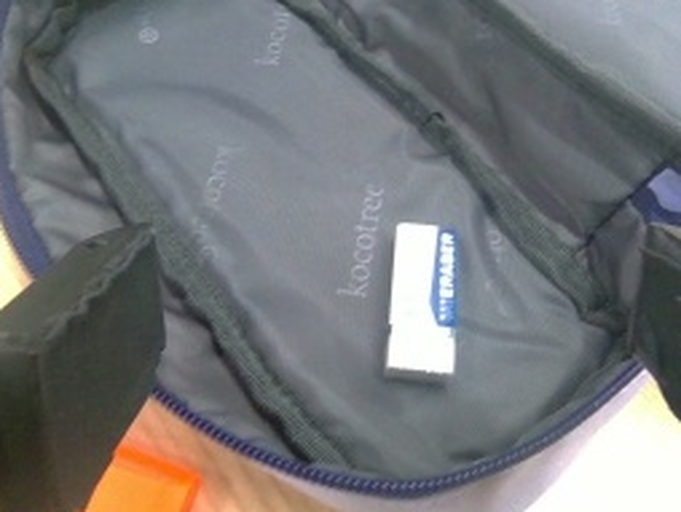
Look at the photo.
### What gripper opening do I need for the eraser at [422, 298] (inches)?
0.7

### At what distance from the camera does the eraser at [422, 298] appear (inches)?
6.2

